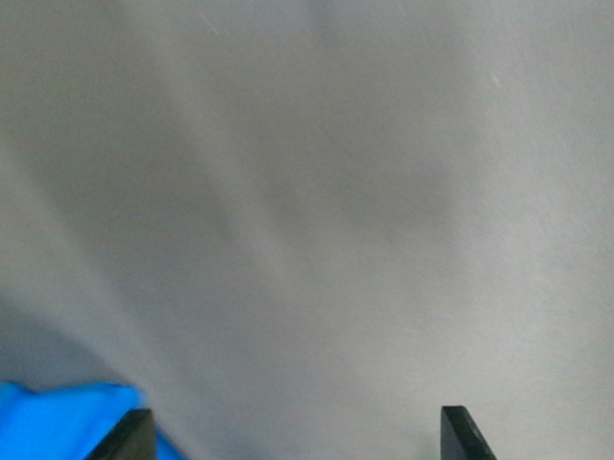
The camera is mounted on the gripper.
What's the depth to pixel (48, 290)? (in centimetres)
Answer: ~36.3cm.
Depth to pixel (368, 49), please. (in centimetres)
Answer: ~22.7cm.
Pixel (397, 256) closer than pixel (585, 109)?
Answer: No.
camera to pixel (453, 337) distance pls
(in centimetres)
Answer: ~31.6cm.
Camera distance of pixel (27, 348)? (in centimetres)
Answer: ~41.0cm.
